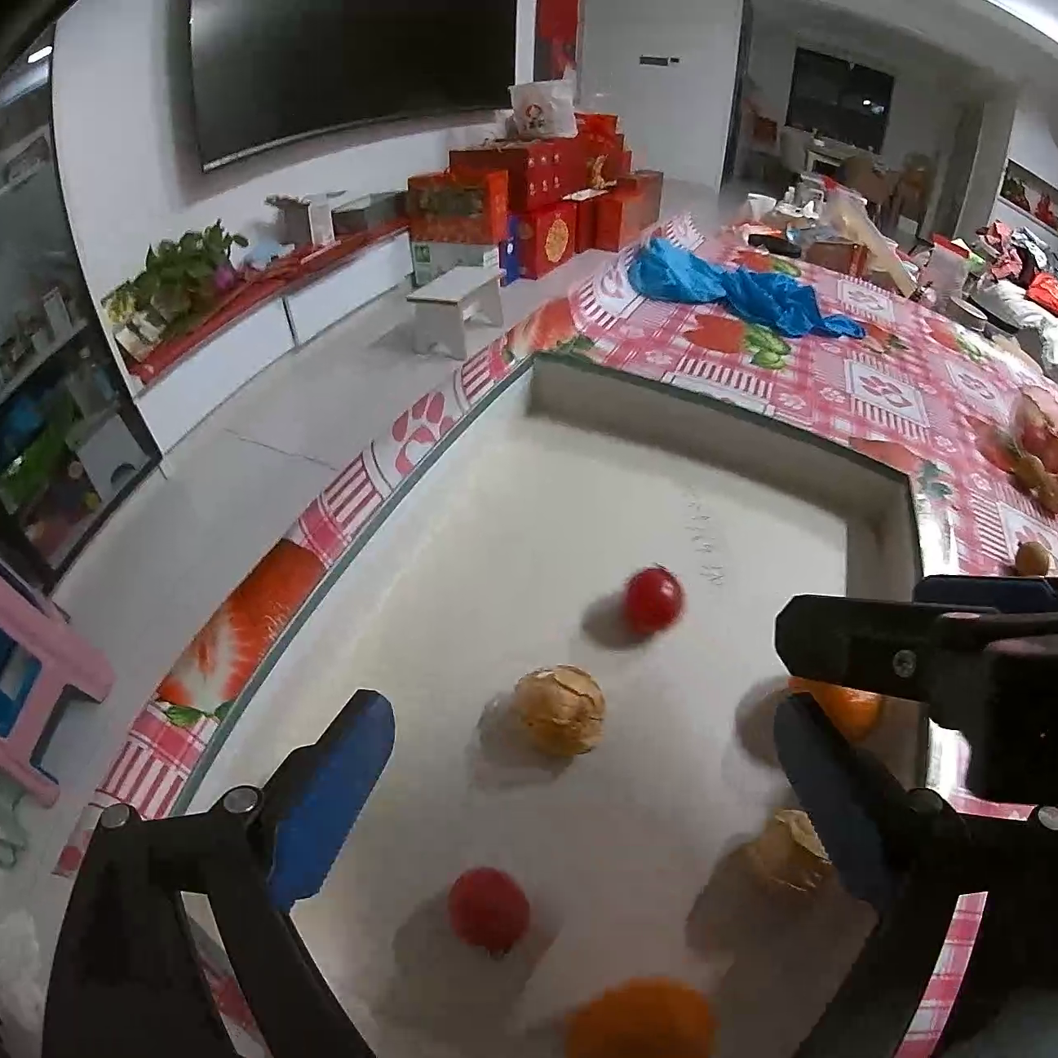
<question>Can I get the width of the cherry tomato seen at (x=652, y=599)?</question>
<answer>2.2 cm</answer>
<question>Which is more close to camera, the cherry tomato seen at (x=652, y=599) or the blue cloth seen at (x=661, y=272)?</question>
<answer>The cherry tomato</answer>
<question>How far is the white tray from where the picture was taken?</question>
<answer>24.1 cm</answer>
